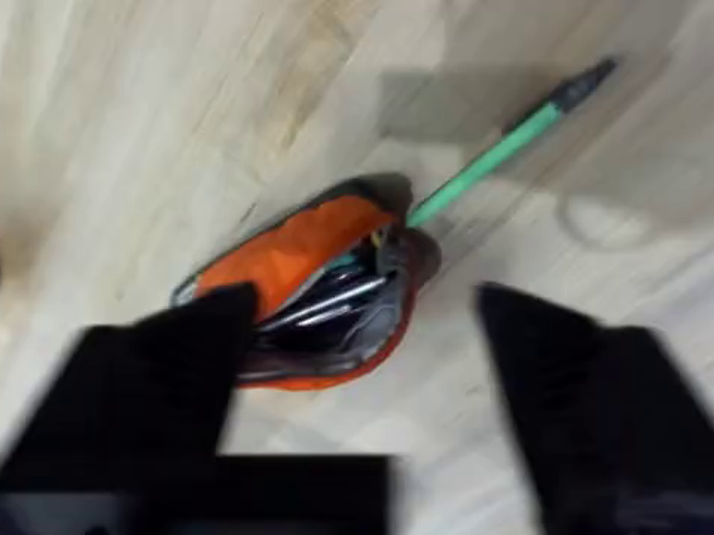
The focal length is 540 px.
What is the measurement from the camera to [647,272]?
1.023ft

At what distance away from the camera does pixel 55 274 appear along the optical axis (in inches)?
20.43

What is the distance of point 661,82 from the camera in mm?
269

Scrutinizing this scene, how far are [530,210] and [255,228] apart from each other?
0.20m

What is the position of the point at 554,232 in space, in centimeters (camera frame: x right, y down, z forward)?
(11.8, -2.1, 32.3)

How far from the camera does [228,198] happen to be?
0.40 m

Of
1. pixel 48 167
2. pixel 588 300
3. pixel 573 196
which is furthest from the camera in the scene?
pixel 48 167

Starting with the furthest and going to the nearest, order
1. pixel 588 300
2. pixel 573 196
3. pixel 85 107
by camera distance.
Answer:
pixel 85 107 > pixel 588 300 > pixel 573 196

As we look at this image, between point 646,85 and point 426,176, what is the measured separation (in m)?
0.13

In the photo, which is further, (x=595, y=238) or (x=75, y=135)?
(x=75, y=135)

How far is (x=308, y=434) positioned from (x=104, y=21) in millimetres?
360

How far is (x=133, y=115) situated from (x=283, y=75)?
13.3 centimetres

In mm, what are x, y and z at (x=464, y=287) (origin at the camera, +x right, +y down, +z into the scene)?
(72, 13, 362)

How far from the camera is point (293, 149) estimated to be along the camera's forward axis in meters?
0.36

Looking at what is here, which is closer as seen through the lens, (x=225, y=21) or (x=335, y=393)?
(x=225, y=21)

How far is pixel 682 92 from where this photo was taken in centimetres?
26.7

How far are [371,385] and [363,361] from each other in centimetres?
12.6

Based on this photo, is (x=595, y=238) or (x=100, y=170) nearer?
(x=595, y=238)

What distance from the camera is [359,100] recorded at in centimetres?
33.2

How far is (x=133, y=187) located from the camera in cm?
43.4

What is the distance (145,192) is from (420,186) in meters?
0.23

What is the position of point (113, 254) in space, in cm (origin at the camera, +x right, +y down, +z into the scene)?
(-21.2, -1.1, 47.7)

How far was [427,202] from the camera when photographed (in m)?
0.34
